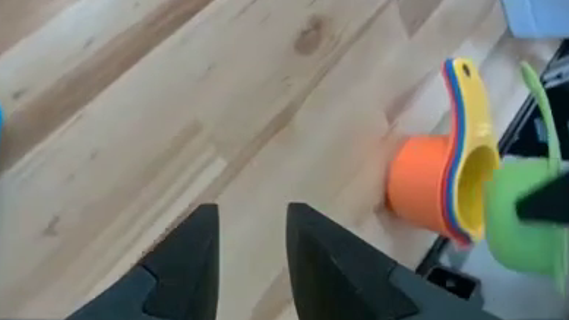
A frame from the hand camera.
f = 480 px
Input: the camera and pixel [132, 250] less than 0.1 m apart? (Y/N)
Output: N
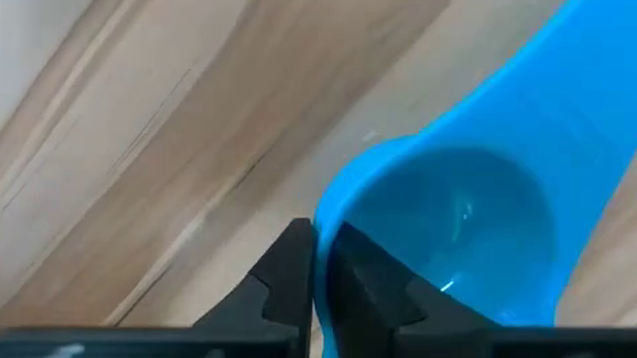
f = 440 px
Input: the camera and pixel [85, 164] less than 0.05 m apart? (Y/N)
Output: N
